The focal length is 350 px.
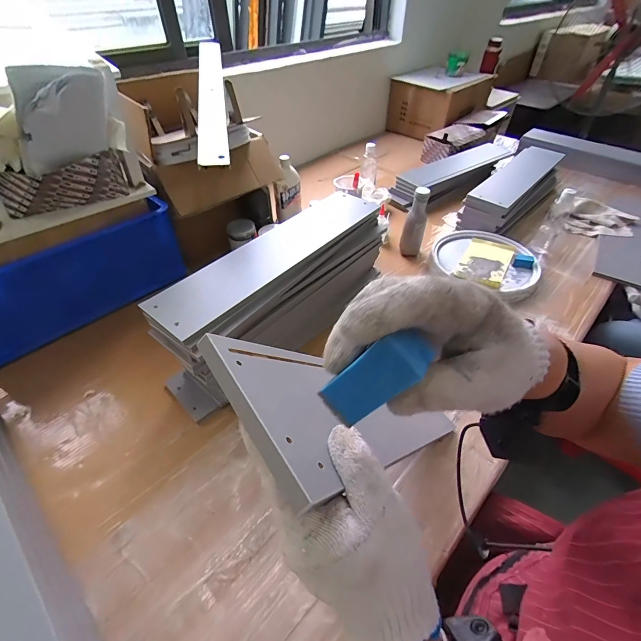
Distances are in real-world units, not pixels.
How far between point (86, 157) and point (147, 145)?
189mm

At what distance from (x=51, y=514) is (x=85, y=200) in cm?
61.1

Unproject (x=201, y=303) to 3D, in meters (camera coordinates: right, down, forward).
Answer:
(-0.238, -0.035, 0.689)

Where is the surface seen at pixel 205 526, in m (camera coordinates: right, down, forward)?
(-0.182, 0.328, 0.550)

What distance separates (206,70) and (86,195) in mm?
588

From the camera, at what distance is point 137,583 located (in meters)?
0.50

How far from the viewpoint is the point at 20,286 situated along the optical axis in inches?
28.49

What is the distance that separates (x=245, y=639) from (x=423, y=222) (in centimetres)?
101.6

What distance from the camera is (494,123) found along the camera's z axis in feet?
5.91

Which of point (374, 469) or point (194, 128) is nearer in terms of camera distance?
point (374, 469)

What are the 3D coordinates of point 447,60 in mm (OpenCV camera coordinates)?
(759, -1552, 2058)

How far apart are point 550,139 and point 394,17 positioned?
3.474 feet

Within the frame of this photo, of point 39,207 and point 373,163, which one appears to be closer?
point 39,207

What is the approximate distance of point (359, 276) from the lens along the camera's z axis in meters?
1.03

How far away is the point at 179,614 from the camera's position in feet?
1.55

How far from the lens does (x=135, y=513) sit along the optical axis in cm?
56.6

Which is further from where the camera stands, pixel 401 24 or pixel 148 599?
pixel 401 24

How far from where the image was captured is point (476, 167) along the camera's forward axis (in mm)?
1452

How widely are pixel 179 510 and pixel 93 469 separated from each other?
18.7 centimetres

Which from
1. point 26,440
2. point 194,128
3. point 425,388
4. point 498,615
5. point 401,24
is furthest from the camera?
point 401,24

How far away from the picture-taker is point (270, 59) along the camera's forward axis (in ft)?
4.54

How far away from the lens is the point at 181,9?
3.809ft

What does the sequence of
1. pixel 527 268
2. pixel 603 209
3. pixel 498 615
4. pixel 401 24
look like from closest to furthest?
pixel 498 615 < pixel 527 268 < pixel 603 209 < pixel 401 24
